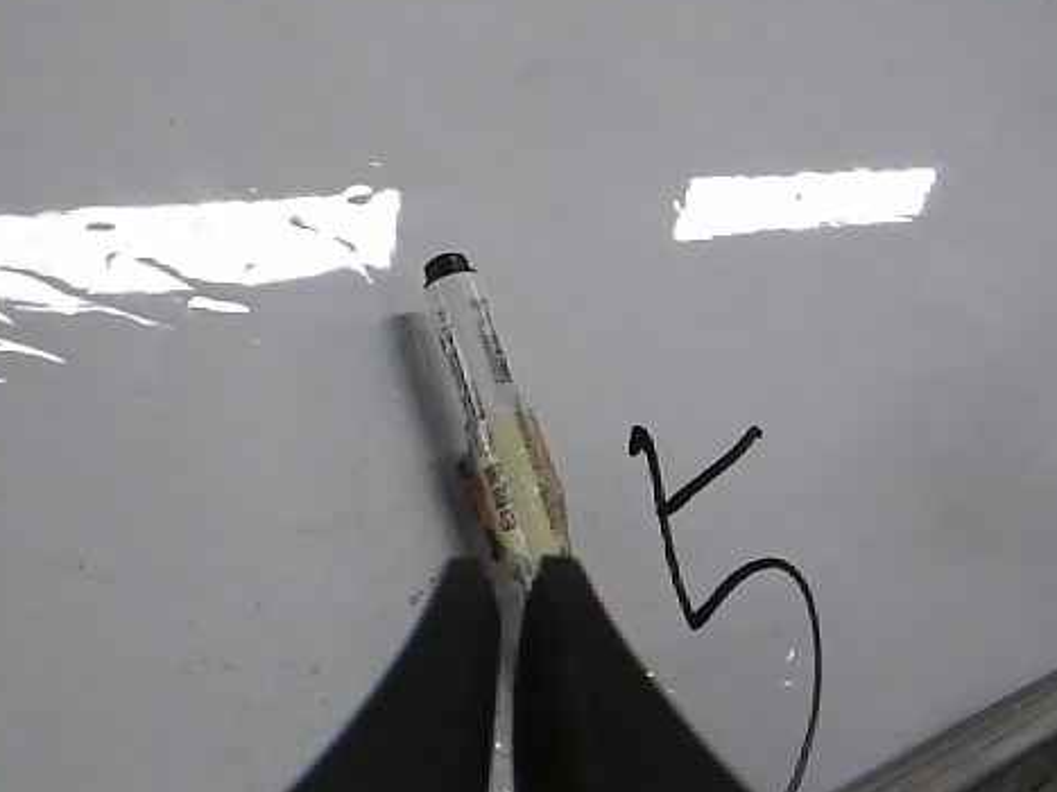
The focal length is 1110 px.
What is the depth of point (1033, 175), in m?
0.537
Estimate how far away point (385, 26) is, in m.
0.357
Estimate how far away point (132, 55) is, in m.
0.305
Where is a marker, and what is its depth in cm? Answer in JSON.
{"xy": [517, 474], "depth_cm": 30.7}
